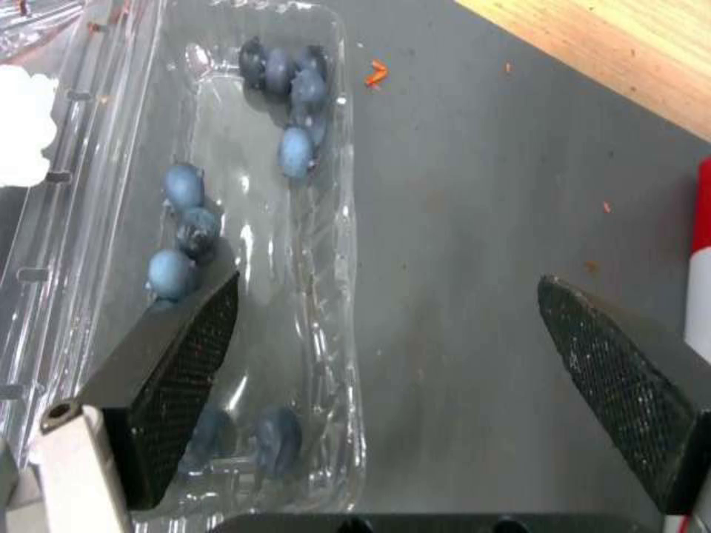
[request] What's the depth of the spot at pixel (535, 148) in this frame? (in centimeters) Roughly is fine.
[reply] 24 centimeters
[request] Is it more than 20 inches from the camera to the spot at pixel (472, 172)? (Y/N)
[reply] N
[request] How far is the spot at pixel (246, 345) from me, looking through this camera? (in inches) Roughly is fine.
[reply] 7 inches
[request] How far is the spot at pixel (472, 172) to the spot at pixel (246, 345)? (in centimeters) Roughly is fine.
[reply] 15 centimeters
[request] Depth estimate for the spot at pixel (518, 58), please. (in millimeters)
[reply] 270 millimeters
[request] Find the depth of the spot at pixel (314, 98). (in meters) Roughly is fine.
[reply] 0.22 meters
